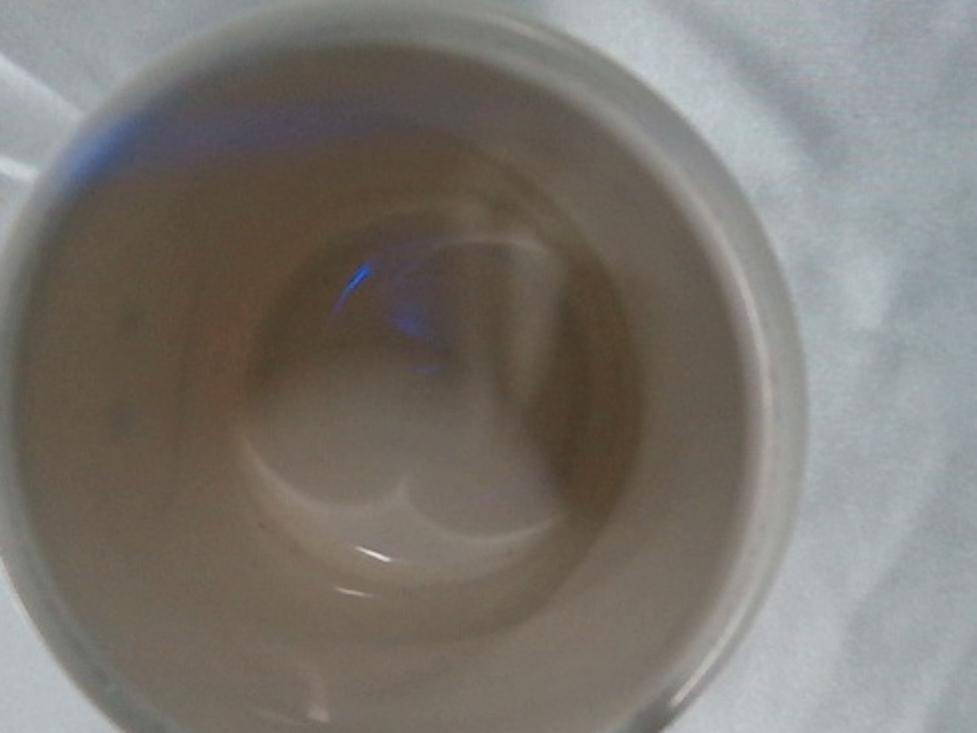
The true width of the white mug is 0.20m.
